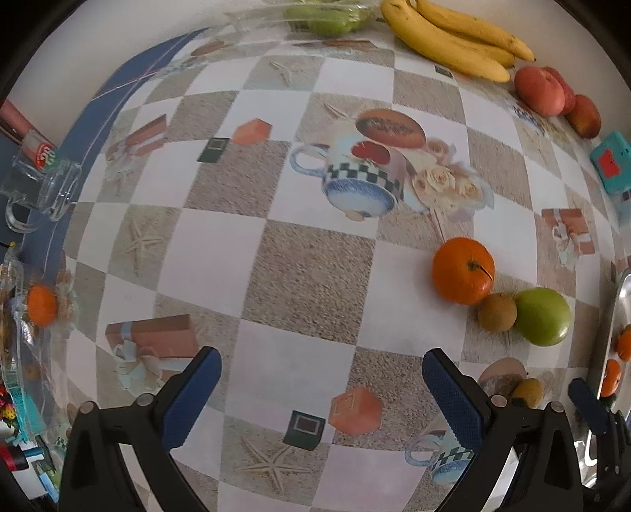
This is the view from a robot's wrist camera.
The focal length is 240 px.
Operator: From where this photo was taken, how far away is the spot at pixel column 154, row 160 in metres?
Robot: 0.157
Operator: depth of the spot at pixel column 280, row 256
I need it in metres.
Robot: 0.138
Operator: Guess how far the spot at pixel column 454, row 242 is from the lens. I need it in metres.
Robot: 0.113
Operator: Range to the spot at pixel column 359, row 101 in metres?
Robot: 0.155
